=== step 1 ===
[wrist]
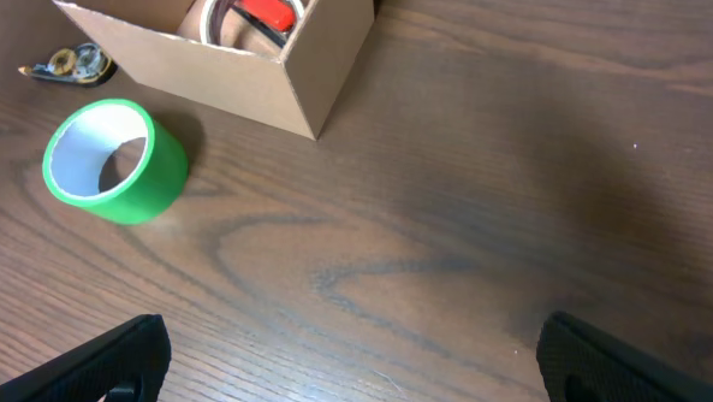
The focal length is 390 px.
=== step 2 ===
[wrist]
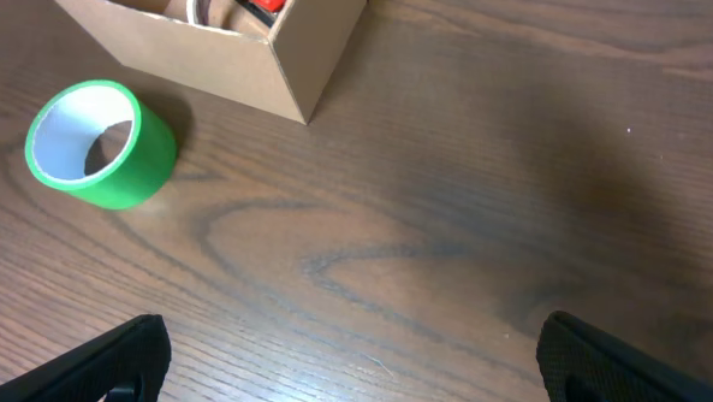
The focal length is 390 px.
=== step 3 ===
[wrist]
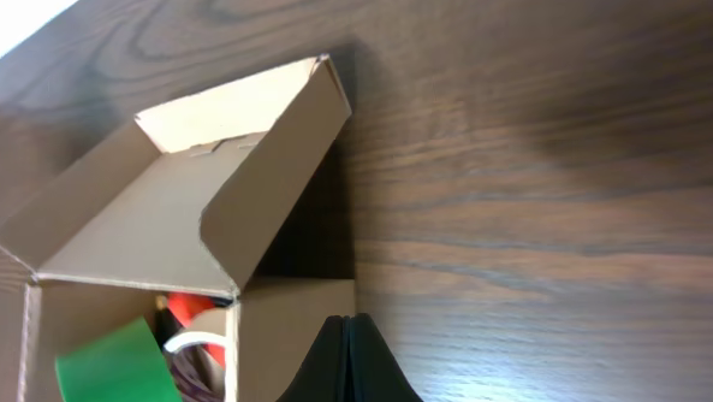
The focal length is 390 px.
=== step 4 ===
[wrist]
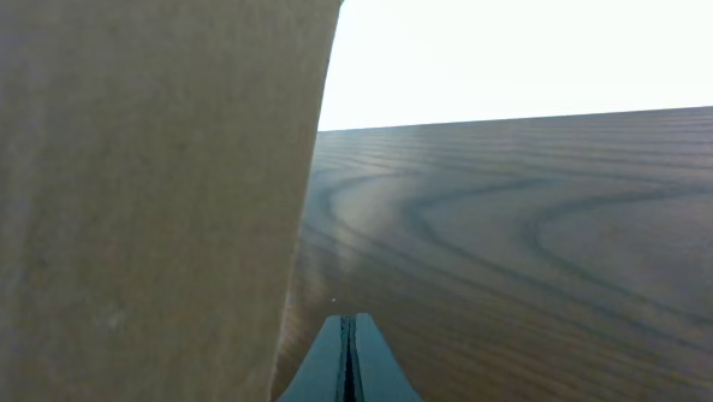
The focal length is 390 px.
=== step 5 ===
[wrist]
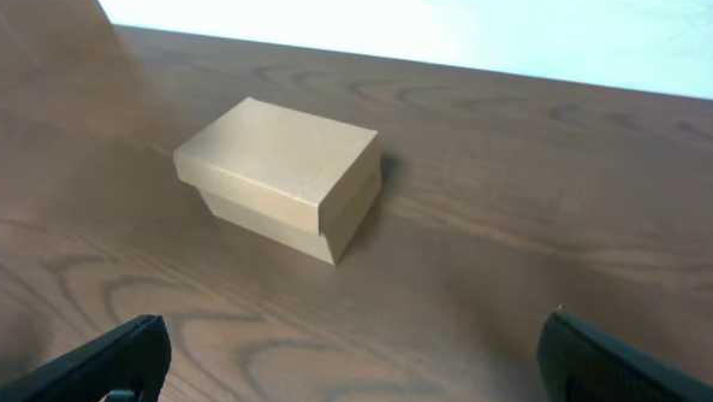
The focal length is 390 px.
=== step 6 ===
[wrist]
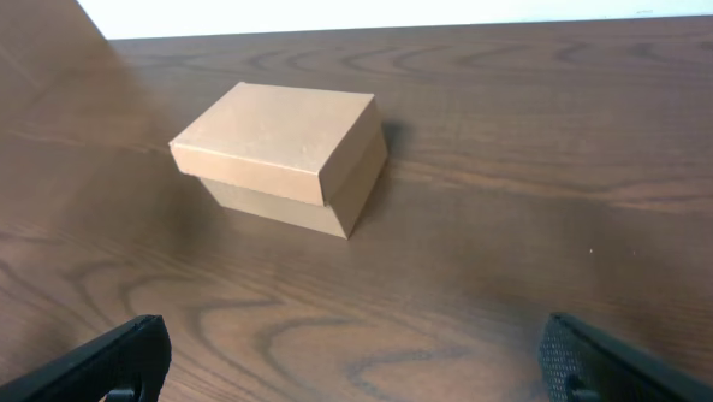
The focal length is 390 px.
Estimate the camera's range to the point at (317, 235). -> approximately 18.0 inches
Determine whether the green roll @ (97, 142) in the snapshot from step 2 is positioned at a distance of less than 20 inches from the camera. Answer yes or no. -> yes
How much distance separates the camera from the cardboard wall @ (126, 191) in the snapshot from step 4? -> approximately 2.3 inches
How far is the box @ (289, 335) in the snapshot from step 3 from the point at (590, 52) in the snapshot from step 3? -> approximately 7.8 inches
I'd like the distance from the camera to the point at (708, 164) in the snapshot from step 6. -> approximately 15.8 inches
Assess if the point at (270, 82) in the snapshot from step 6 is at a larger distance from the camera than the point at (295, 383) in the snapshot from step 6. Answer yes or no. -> yes
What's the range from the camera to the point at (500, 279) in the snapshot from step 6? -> approximately 14.9 inches
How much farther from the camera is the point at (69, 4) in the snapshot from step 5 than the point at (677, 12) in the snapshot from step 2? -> 22.8 inches
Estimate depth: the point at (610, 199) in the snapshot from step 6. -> approximately 15.8 inches
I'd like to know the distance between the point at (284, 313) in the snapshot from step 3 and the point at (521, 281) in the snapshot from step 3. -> approximately 4.7 inches
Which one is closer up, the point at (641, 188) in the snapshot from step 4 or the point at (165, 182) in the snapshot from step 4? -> the point at (165, 182) in the snapshot from step 4
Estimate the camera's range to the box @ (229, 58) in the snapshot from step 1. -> approximately 9.6 inches
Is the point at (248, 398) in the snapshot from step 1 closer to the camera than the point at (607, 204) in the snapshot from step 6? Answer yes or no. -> yes
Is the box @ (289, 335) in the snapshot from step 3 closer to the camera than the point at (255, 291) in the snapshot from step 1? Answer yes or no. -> yes
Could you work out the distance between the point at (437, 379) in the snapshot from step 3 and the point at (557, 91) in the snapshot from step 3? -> approximately 6.5 inches
